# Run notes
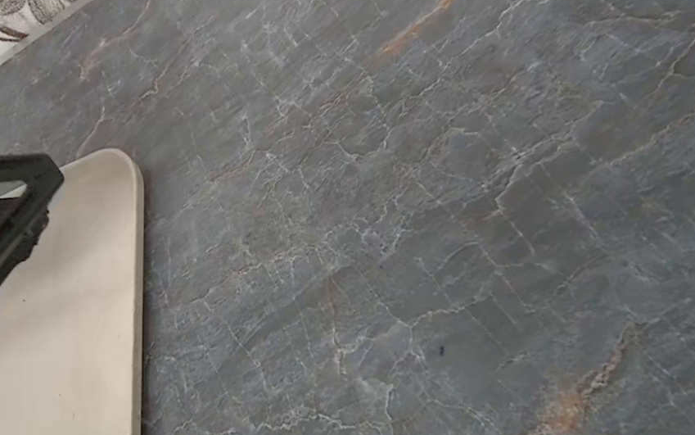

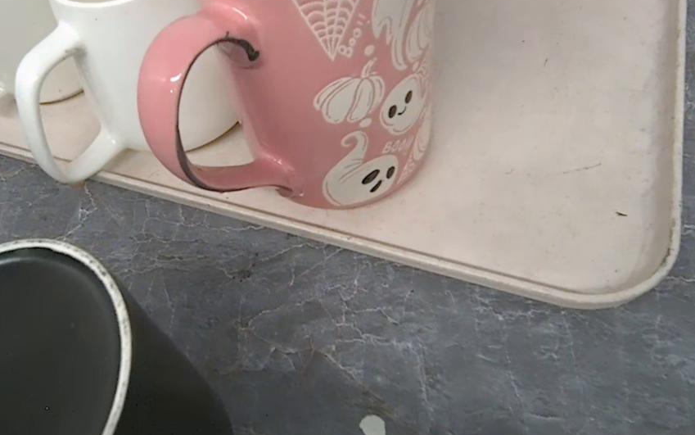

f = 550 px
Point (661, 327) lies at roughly twenty-two centimetres from the camera.
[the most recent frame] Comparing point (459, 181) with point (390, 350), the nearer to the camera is point (390, 350).
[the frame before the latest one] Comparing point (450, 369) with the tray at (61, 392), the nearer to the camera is point (450, 369).
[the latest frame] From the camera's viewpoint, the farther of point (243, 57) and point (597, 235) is point (597, 235).
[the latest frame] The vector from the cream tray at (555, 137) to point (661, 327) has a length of eight centimetres.
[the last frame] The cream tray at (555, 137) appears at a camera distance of twenty-seven centimetres.
